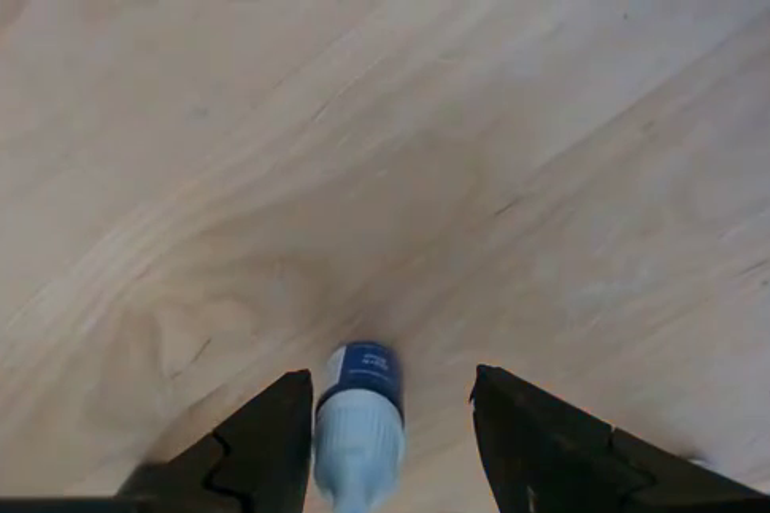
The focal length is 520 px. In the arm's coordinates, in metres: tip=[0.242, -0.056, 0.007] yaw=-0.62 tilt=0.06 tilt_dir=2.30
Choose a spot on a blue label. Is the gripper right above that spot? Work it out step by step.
Blue label: at (369, 367)
Going straight down, the gripper lands at: (388, 380)
Error right in the image: about -0.004 m
Error up in the image: about 0.003 m
Image right, in the arm's axes = (cos(yaw), sin(yaw)) = (cos(-0.62), sin(-0.62)) = (0.814, -0.581)
Image up, in the arm's axes = (-sin(yaw), cos(yaw)) = (0.581, 0.814)
Move = error right * image right + error up * image up = -0.004 * (0.814, -0.581) + 0.003 * (0.581, 0.814) = (-0.002, 0.005) m
Target = tip + move = (0.242, -0.056) + (-0.002, 0.005) = (0.240, -0.051) m
Length of the move = sqrt((-0.002)^2 + 0.005^2) = 0.005 m
Lined up (within 0.02 m)? 0.005 < 0.02, so yes
